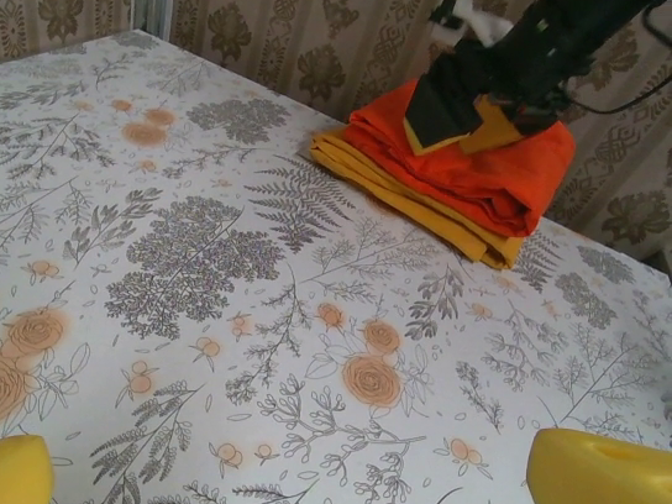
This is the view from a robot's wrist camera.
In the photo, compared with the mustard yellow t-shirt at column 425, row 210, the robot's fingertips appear lower.
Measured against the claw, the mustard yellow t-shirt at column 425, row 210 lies right.
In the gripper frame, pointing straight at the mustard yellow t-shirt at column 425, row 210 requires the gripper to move down.
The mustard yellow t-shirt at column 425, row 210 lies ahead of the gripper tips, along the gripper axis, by 14.2 in.
